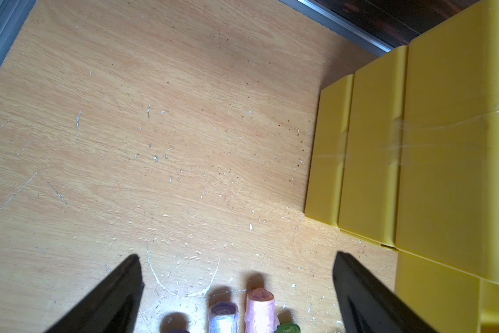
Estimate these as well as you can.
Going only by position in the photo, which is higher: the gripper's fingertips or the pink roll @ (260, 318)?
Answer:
The gripper's fingertips are higher in the photo.
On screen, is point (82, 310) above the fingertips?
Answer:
No.
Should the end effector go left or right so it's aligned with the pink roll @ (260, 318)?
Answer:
Right for the pink roll @ (260, 318).
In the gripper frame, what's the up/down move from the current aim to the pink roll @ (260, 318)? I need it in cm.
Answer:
Looks like 23.0 centimetres down.
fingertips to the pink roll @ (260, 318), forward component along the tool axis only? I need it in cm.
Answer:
The pink roll @ (260, 318): 9.2 centimetres.
